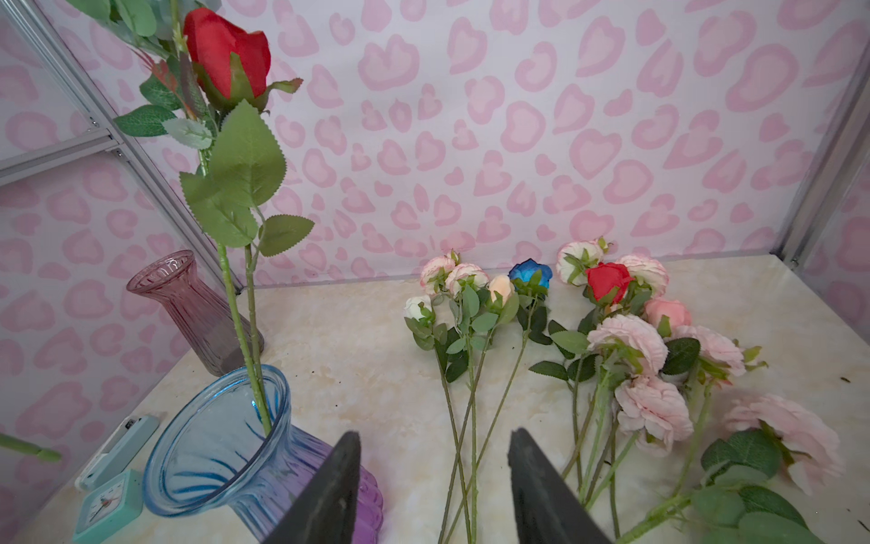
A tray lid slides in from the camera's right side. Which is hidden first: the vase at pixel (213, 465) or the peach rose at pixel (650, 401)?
The peach rose
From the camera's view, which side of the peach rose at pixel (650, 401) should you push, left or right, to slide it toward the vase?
Right
